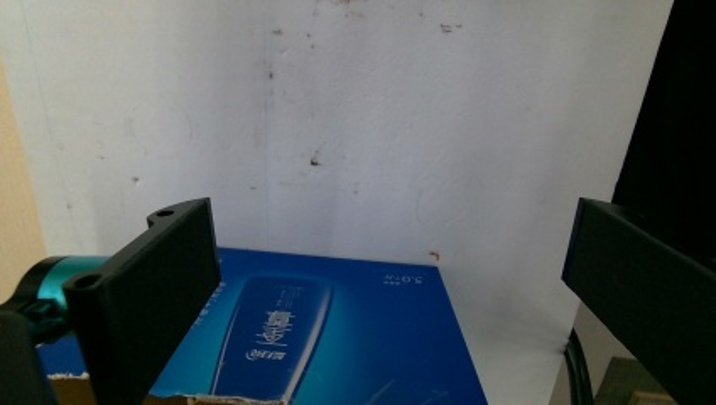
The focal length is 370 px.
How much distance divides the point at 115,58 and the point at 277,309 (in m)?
0.230

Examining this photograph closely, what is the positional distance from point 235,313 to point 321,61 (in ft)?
0.634

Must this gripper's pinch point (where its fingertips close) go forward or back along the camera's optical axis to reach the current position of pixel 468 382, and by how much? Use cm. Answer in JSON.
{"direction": "forward", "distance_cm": 9.2}

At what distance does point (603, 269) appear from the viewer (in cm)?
8.6

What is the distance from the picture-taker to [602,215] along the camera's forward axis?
0.086 metres

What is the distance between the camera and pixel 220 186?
1.029 feet

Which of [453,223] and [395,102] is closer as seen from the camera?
[395,102]

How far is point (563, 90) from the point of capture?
11.30 inches

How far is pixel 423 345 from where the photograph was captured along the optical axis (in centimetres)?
23.1

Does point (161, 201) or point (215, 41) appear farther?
point (161, 201)

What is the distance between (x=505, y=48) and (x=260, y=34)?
186mm

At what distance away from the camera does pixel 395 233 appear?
326mm

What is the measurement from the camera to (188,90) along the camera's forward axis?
0.289 meters

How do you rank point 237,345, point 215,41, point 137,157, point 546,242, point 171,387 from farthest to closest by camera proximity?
point 546,242, point 137,157, point 215,41, point 237,345, point 171,387

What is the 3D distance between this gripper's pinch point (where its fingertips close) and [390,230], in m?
0.213

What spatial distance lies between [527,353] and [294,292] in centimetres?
25.2

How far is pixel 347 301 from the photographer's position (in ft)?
0.883

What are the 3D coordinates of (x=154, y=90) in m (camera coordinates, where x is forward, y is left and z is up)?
(0.289, 0.162, 0.089)

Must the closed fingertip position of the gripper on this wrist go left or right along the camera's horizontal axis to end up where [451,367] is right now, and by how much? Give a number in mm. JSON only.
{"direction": "right", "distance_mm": 46}

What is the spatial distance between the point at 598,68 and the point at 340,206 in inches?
9.12

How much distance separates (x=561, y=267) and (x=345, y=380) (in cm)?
24.1

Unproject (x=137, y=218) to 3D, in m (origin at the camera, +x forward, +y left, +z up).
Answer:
(0.324, 0.196, -0.014)

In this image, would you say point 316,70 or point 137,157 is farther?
point 137,157

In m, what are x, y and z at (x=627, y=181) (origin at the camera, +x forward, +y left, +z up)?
(0.393, -0.291, 0.023)

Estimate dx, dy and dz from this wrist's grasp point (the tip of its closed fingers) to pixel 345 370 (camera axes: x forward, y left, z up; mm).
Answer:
(91, 17, -86)

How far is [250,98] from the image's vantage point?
0.290 meters

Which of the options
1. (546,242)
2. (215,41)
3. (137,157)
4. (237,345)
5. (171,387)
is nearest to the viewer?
(171,387)
